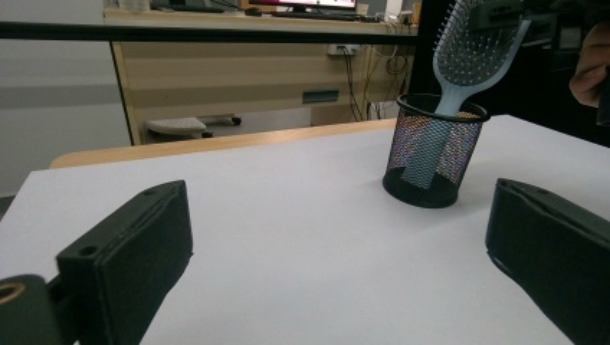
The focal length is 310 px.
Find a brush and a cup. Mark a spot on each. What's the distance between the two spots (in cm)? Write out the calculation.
Brush: at (475, 53), depth ≈ 29.4 cm
Cup: at (435, 138), depth ≈ 29.2 cm
Difference in the image plane ≈ 9.0 cm
Depth difference = 29.4 − 29.2 = 0.2 cm
Distance = √(difference in the image plane² + depth difference²) = √(9.0² + 0.2²) = 9.0 cm
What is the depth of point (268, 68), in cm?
145.4
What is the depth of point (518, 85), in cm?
106.9
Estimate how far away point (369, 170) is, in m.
0.391
